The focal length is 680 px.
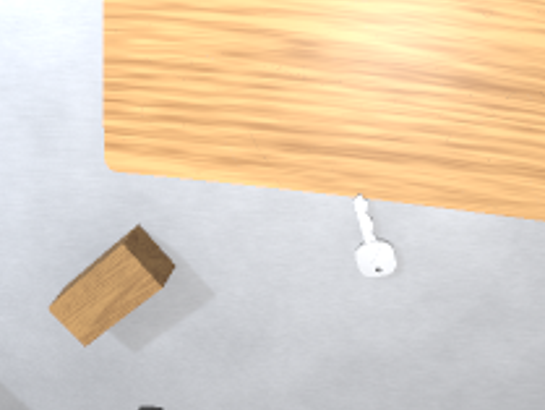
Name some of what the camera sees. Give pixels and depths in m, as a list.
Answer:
- block [113, 285]: 0.446 m
- key [371, 246]: 0.431 m

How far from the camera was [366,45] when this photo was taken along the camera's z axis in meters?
0.386

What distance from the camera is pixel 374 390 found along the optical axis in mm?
482

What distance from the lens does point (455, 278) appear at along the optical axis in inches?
17.14

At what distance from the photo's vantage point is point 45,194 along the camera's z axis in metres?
0.464
